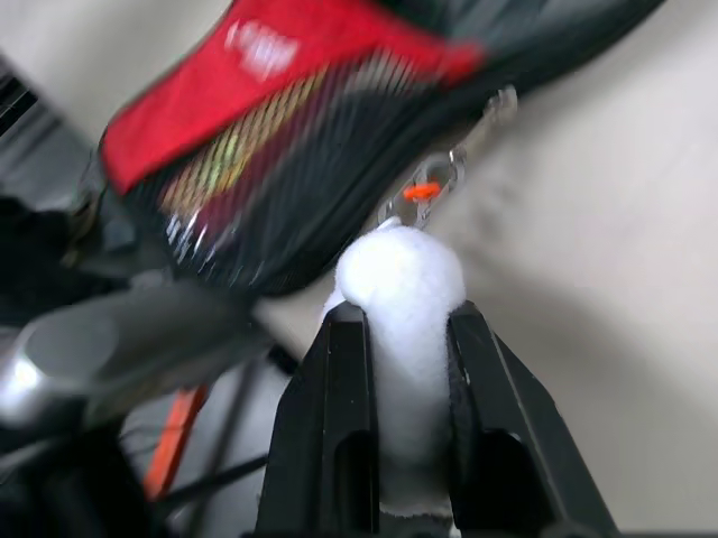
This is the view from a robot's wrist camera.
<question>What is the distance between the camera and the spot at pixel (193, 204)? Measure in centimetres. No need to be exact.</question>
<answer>17 cm.</answer>
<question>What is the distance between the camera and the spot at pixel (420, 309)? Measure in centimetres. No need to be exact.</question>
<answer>8 cm.</answer>
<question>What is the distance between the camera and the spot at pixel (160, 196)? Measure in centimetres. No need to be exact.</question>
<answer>18 cm.</answer>
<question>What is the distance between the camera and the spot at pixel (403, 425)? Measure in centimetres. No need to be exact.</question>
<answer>7 cm.</answer>
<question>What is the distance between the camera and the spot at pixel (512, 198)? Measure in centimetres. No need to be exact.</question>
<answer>15 cm.</answer>
